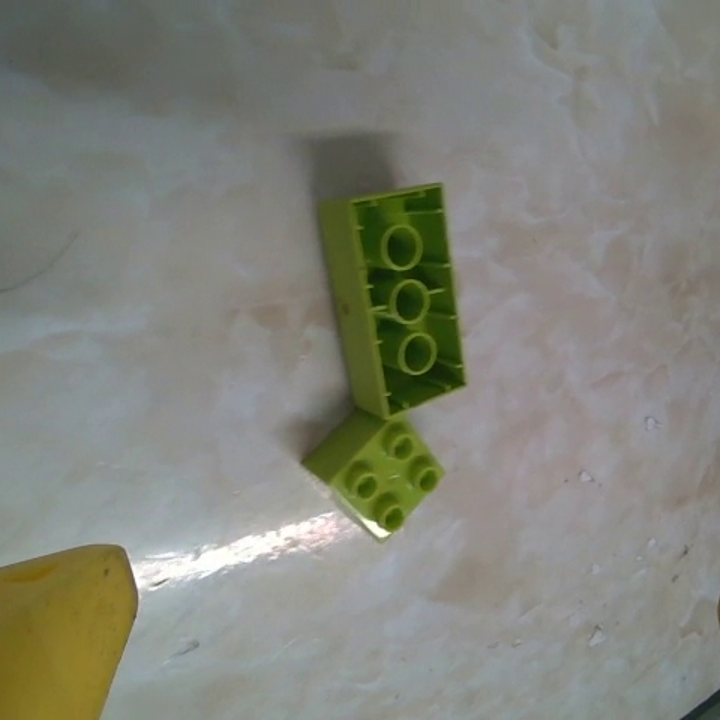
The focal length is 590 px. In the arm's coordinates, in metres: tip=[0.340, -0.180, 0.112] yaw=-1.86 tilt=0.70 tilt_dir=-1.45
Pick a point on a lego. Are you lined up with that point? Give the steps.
Lego: pixel (384, 240)
Going straight down, the gripper lands at: (220, 431)
Gap right in the picture ~ 0.041 m
Gap up in the picture ~ 0.054 m
Picture right, in the arm's axes = (cos(yaw), sin(yaw)) = (cos(-1.86), sin(-1.86)) = (-0.285, -0.958)
Picture up, in the arm's axes = (-sin(yaw), cos(yaw)) = (0.958, -0.285)
Move = gap right * picture right + gap up * picture up = 0.041 * (-0.285, -0.958) + 0.054 * (0.958, -0.285) = (0.040, -0.055) m
New position = tip + move = (0.340, -0.180) + (0.040, -0.055) = (0.380, -0.235) m
Length of the move = sqrt(0.040**2 + (-0.055)**2) = 0.068 m
Lined up (within 0.02 m)? 0.068 >= 0.02, so no
